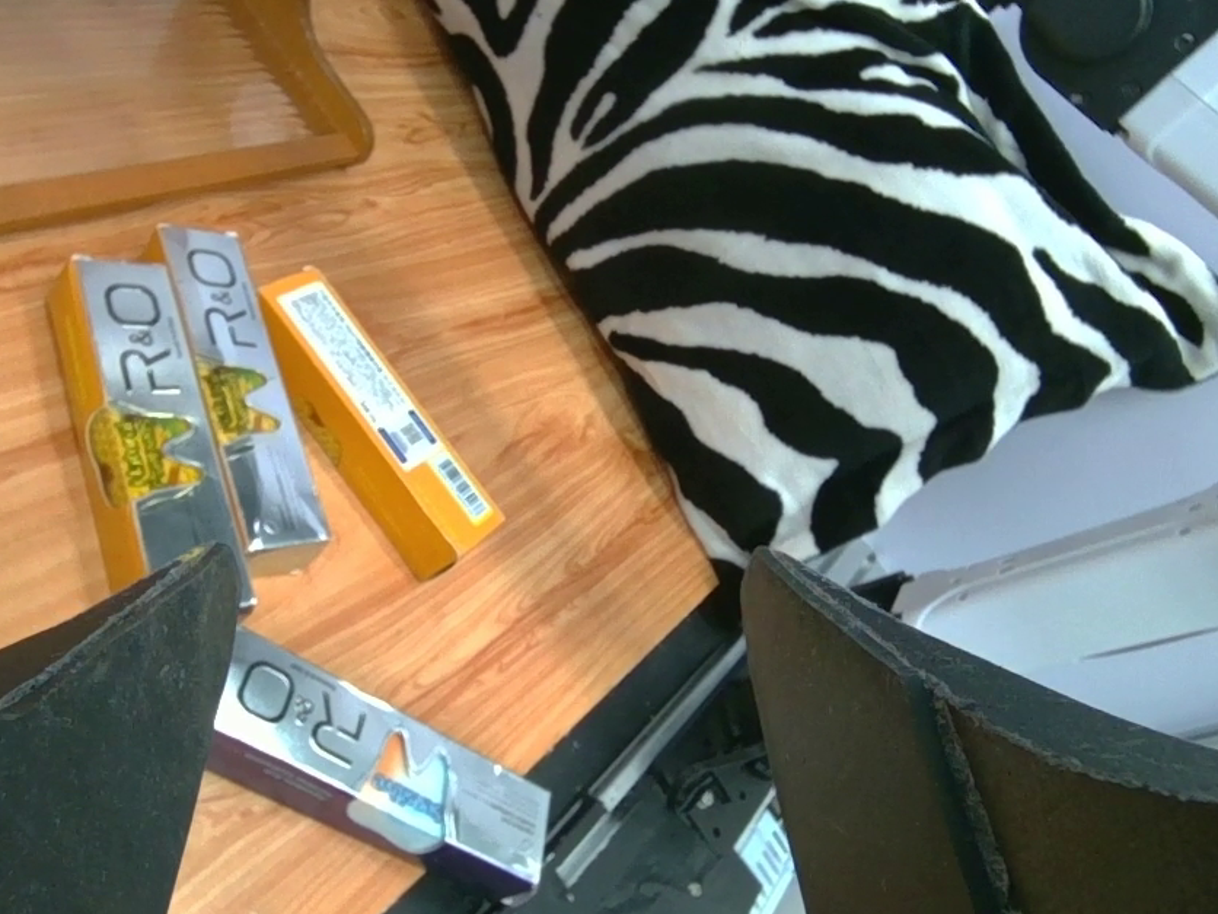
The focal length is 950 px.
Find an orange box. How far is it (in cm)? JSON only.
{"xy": [386, 448], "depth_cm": 51.8}
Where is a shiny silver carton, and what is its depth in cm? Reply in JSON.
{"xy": [315, 744], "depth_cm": 41.0}
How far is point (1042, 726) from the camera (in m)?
0.081
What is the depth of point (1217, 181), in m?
0.374
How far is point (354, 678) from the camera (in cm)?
48.5
